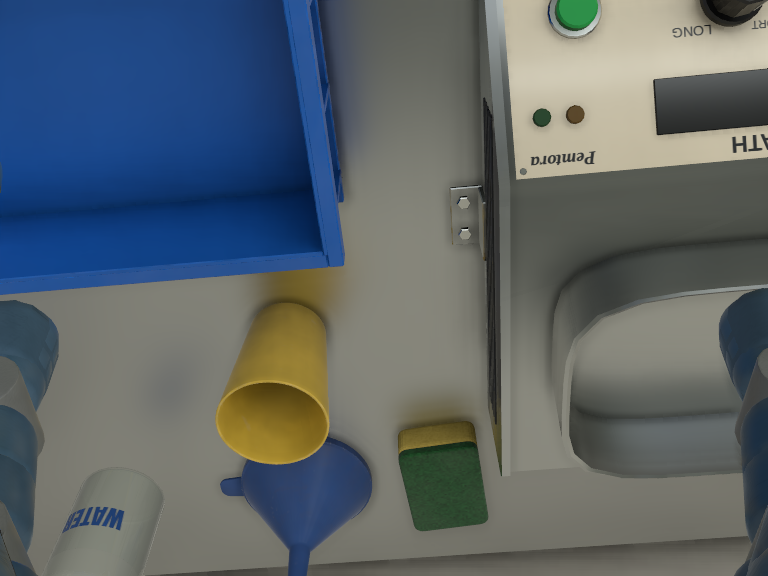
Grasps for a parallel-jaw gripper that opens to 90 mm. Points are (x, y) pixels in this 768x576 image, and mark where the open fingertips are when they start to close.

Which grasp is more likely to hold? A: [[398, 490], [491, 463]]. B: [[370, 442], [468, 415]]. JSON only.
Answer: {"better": "A", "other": "slips"}

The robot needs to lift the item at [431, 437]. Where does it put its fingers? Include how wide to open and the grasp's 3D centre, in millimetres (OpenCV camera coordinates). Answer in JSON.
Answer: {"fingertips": [[392, 475], [493, 462]], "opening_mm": 87, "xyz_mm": [51, 156, 627]}

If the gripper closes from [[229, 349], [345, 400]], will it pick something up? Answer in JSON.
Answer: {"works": true}

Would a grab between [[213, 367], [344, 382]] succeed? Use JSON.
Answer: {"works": true}

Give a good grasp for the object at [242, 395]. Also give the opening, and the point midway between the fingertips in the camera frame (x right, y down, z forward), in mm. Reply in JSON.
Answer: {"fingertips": [[211, 382], [342, 403]], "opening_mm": 90, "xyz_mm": [-73, 72, 498]}

